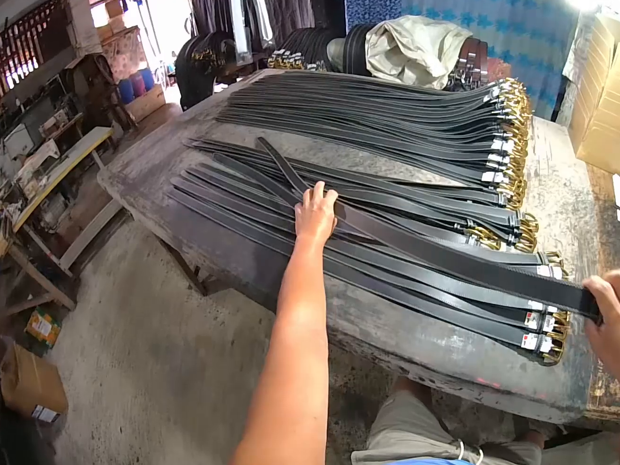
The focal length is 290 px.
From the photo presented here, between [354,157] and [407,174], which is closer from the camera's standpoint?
[407,174]

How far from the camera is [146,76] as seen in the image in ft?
11.594

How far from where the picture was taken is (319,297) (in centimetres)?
43.4

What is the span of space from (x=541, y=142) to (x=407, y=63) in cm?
74.3

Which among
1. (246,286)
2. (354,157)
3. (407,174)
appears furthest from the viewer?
(354,157)

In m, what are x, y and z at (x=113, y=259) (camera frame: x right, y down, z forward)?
(-1.420, 0.205, 1.730)

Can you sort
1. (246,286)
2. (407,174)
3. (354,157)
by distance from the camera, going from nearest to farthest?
(246,286) < (407,174) < (354,157)

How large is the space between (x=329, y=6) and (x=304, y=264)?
9.158 feet

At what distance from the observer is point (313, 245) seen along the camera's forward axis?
525 mm

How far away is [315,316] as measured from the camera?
39.9cm

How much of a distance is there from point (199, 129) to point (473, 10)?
7.258 ft

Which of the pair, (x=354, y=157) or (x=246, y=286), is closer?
(x=246, y=286)

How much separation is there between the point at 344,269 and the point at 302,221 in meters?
0.138

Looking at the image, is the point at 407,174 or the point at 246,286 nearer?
the point at 246,286

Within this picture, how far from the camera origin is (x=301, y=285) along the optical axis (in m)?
0.425

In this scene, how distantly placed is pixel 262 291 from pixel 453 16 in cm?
230.0

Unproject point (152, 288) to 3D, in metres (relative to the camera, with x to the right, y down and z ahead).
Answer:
(-1.005, 0.353, 1.611)

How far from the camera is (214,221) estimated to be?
764 millimetres

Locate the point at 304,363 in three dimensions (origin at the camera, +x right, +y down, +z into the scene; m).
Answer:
(-0.010, 0.148, 0.305)

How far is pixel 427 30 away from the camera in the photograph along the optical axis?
1052mm

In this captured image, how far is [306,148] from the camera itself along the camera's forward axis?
959 millimetres

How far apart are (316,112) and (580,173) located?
106.0cm

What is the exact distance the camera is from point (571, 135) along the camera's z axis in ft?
2.616
